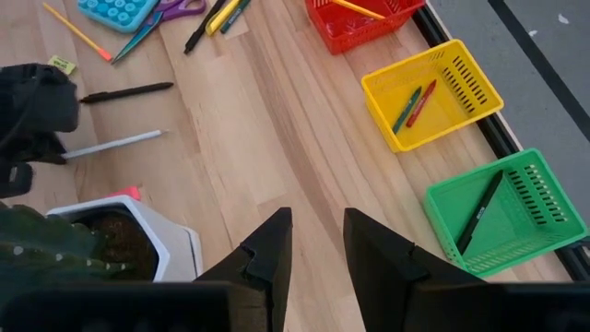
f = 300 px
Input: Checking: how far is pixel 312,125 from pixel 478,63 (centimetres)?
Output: Close to 130.1 cm.
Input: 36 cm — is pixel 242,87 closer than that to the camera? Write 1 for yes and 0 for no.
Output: 0
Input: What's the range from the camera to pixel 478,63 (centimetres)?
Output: I'd estimate 135.6 cm.
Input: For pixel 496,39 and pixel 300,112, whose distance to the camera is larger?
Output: Pixel 496,39 is deeper.
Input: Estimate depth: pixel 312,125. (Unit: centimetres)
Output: 43.9 cm from the camera.
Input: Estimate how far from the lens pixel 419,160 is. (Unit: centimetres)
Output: I'd estimate 42.2 cm.
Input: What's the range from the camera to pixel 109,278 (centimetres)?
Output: Somewhere near 24.4 cm.
